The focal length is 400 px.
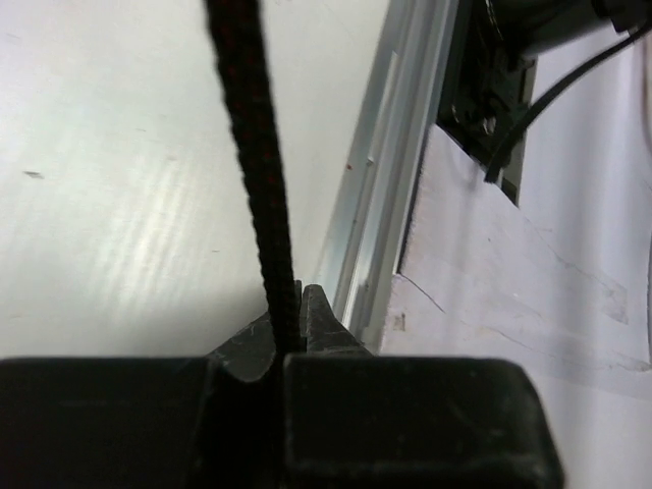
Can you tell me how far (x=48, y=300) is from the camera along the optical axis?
109mm

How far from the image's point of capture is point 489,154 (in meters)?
0.26

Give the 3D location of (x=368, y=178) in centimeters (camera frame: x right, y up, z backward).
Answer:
(2.5, 3.5, -20.3)

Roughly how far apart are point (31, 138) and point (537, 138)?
0.35 metres

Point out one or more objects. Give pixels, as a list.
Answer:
- braided cable (255,163)

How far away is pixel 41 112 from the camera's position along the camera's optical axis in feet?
0.36

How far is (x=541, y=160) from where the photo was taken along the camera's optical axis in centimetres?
33.1

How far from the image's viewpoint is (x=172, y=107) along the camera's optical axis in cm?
13.5

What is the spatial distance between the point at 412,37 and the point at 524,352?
22.5 centimetres

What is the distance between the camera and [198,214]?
5.43 inches

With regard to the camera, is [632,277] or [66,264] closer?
[66,264]

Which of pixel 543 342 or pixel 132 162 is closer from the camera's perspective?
pixel 132 162

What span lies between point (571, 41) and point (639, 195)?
1.208 ft

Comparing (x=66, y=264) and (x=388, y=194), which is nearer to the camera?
(x=66, y=264)

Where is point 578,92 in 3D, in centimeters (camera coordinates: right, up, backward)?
(25.9, 15.6, -39.4)

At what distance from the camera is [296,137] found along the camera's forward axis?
6.58 inches

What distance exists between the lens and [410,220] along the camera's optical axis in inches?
8.18

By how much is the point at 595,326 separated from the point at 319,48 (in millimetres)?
375
